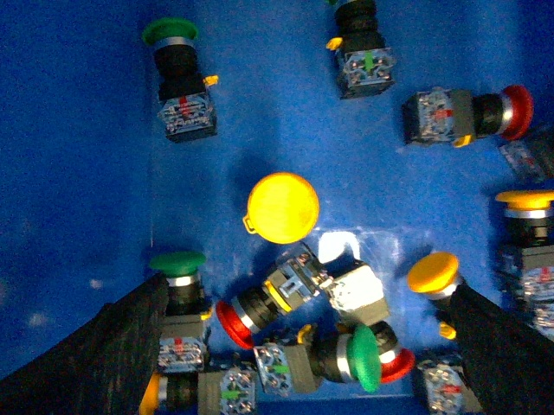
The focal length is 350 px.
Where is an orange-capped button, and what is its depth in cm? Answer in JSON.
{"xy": [433, 273], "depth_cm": 22.9}
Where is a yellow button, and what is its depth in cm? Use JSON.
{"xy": [283, 208], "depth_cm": 18.1}
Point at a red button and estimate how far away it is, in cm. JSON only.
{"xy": [260, 308], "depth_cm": 22.1}
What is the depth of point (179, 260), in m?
0.222
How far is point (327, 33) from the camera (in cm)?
25.6
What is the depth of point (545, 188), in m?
0.243
